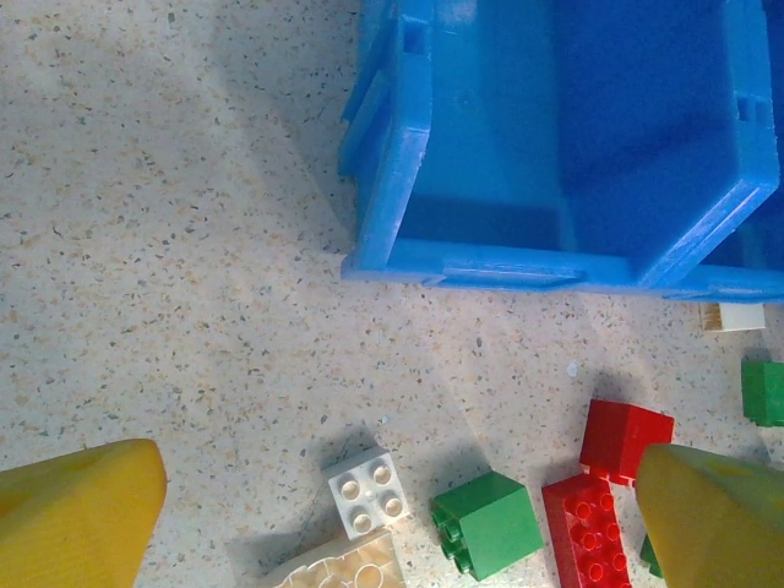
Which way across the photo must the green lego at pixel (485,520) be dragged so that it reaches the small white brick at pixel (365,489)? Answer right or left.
Left.

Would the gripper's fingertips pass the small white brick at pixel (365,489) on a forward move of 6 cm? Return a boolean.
False

